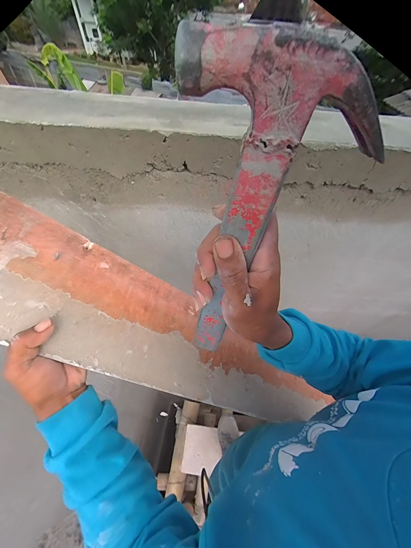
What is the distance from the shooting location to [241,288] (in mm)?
186

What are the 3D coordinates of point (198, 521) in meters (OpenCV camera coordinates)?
(-0.031, 1.184, 1.074)

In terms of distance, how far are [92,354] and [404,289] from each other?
0.832 m

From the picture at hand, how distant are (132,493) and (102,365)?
152 mm

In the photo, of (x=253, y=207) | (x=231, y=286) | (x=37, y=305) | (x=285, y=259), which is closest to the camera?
(x=253, y=207)

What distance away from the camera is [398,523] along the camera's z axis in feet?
0.433

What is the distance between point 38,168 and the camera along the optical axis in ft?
1.327

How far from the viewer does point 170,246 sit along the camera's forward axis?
562 mm

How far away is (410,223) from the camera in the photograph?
1.515 ft

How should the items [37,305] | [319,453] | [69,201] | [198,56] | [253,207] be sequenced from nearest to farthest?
[198,56] < [253,207] < [319,453] < [37,305] < [69,201]

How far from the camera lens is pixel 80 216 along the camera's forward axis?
1.624 ft

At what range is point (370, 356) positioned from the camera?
0.295m

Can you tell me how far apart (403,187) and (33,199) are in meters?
0.707

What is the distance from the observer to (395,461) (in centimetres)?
15.7

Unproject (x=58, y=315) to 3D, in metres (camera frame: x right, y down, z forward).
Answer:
(-0.175, 0.049, 0.268)

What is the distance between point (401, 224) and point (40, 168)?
71.1 centimetres

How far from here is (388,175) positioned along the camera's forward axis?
37.7 cm

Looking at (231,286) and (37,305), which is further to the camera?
(37,305)

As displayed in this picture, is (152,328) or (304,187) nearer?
(152,328)

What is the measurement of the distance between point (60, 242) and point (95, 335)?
127 mm

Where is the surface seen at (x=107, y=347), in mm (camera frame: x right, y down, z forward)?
(-128, 96, 292)

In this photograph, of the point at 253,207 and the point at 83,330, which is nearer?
the point at 253,207
